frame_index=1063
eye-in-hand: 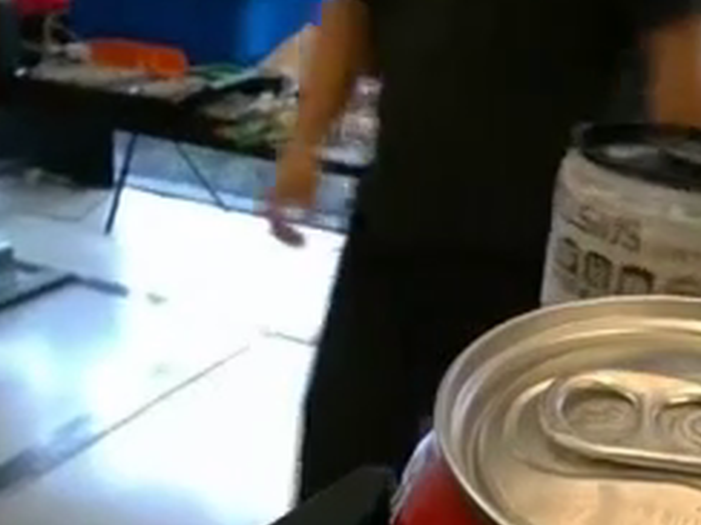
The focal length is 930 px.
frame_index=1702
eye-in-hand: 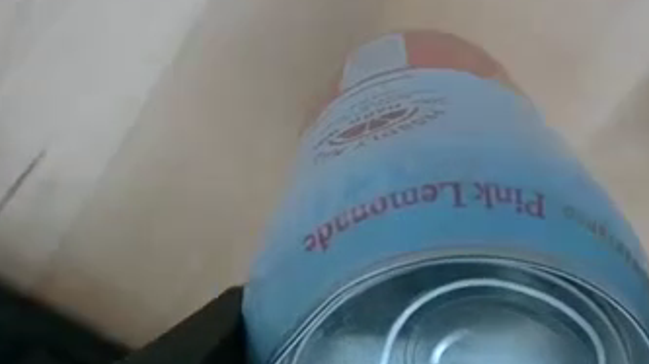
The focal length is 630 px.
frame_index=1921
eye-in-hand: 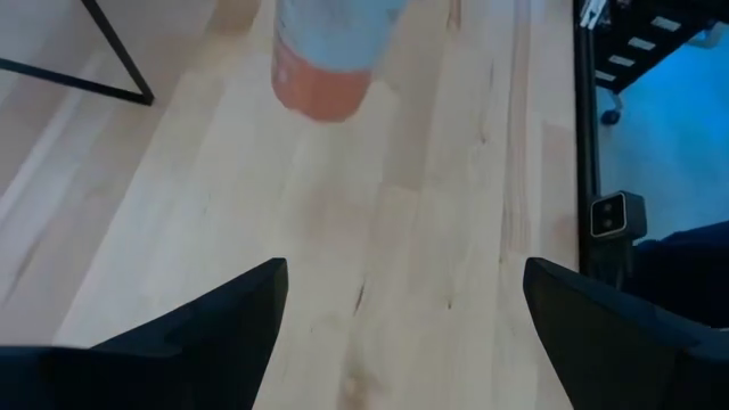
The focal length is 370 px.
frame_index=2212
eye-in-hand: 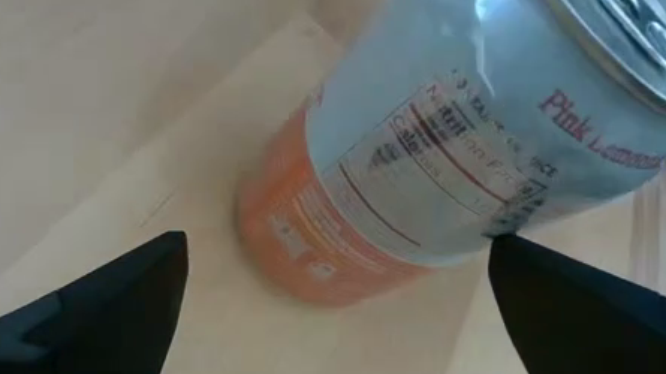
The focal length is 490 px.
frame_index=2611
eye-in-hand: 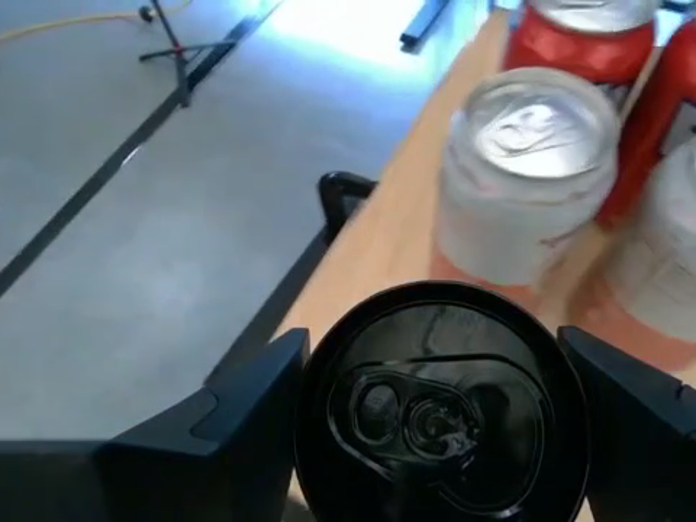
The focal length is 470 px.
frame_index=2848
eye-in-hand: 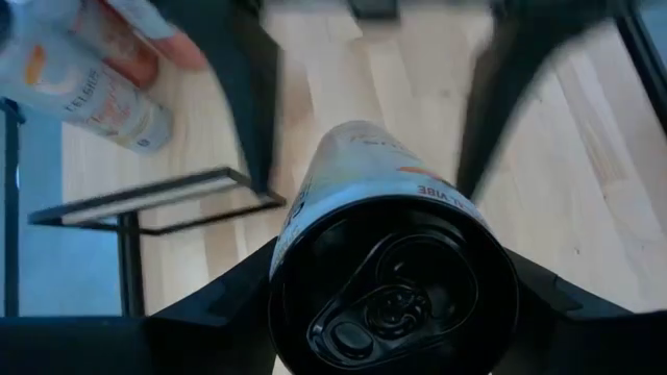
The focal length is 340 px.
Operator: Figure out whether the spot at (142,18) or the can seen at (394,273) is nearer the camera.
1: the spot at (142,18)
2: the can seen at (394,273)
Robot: 2
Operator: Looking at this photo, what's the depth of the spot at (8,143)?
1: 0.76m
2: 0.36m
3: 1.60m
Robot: 3
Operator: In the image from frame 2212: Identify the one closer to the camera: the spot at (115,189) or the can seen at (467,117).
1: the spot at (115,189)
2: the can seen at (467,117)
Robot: 2
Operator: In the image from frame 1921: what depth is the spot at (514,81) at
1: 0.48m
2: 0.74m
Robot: 1
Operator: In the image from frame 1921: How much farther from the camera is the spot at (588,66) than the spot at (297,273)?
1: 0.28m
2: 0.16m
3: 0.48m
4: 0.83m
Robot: 2
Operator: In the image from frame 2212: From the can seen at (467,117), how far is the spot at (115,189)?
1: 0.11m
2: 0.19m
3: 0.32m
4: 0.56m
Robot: 1
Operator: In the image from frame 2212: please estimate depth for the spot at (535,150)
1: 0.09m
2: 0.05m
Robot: 1
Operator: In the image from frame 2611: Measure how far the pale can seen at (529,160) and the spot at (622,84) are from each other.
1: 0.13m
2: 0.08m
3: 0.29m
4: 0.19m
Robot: 2
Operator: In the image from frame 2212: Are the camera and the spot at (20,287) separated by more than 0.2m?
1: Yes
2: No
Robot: 2
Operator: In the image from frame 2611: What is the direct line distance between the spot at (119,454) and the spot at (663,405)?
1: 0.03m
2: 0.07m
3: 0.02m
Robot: 2
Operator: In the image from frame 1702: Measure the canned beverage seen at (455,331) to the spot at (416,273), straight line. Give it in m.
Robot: 0.01m.
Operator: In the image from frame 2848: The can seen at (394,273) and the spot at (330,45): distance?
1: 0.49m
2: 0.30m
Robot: 1
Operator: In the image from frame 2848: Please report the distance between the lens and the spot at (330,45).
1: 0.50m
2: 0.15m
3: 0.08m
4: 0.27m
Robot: 1
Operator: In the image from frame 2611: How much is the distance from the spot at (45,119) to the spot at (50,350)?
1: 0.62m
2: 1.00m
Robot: 2
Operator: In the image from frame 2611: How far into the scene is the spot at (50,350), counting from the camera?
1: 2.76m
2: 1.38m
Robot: 2
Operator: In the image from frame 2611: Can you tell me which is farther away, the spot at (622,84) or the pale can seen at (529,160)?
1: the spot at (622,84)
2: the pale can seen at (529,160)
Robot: 1
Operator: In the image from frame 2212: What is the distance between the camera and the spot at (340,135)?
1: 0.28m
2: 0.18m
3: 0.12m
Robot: 3
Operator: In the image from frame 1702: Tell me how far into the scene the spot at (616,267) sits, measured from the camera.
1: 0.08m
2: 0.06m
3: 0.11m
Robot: 1
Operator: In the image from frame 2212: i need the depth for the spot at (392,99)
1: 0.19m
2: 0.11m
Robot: 2
